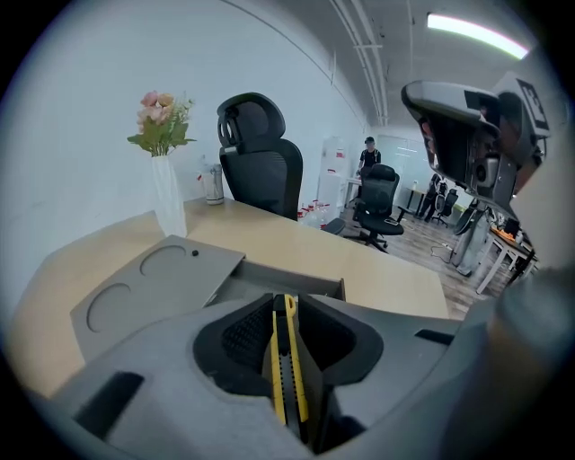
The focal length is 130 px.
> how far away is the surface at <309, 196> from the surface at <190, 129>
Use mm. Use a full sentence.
A straight line from the surface at <190, 129> to the surface at <309, 196> would be 1369 millimetres long.
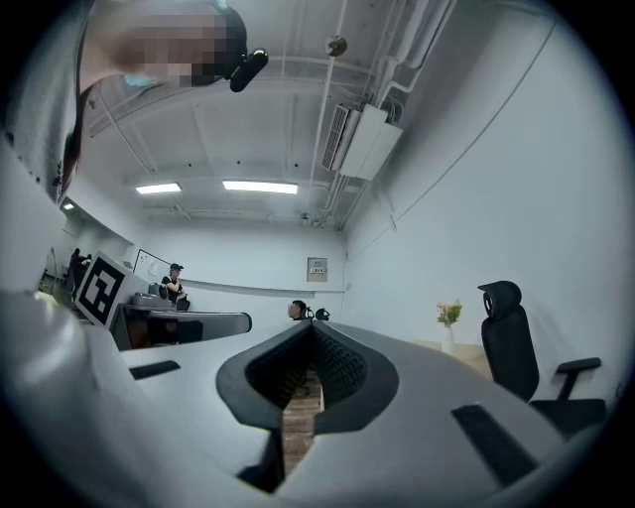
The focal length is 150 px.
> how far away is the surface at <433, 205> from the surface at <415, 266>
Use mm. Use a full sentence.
A straight line from the surface at <415, 266> to the surface at <433, 205> would be 644 millimetres long.
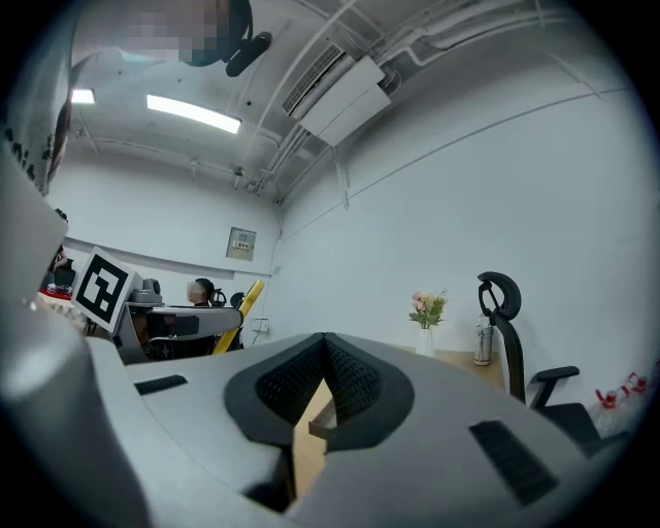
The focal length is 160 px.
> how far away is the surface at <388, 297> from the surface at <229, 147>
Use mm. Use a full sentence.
A straight line from the surface at <229, 147> to the surface at <388, 297> would be 2971 millimetres long.
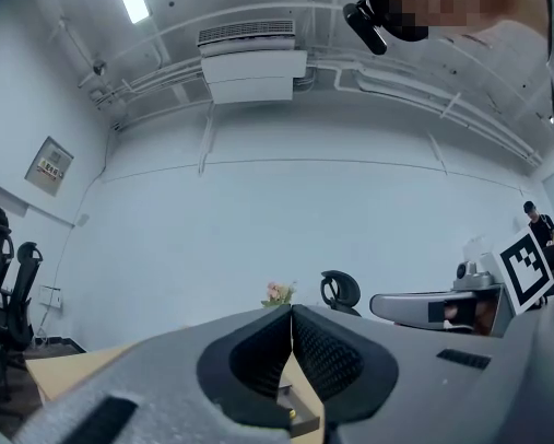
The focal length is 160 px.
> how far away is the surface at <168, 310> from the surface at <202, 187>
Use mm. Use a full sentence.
A straight line from the surface at <202, 187> to the surface at <168, 310> would be 1055 millimetres long.
